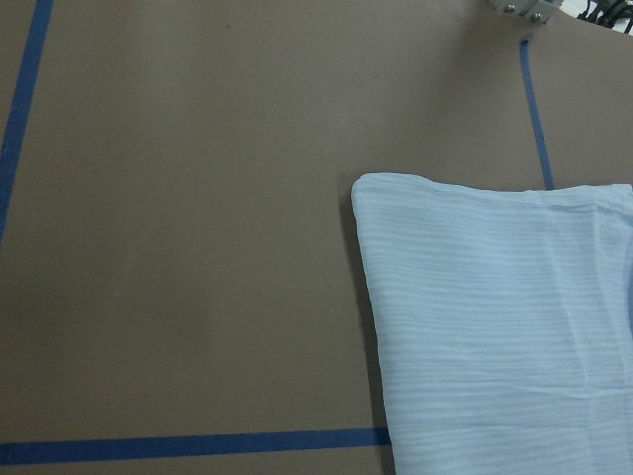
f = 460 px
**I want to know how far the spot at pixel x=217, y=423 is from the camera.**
9.9 inches.

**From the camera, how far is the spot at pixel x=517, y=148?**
15.5 inches.

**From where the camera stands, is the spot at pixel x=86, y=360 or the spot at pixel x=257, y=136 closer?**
The spot at pixel x=86, y=360.

